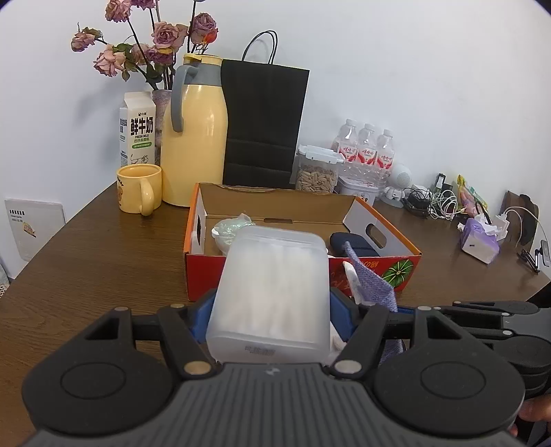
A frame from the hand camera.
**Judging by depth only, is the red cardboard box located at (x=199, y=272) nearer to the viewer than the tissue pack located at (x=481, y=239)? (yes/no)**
Yes

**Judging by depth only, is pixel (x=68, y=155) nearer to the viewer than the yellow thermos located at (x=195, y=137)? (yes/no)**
No

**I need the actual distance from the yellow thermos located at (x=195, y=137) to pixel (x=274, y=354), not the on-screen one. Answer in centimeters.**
Roughly 43.5 cm.

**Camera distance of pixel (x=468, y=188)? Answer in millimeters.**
773 mm from the camera.

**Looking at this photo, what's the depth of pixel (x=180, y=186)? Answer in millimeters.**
483 mm.

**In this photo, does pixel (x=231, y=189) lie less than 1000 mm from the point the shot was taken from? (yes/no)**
Yes

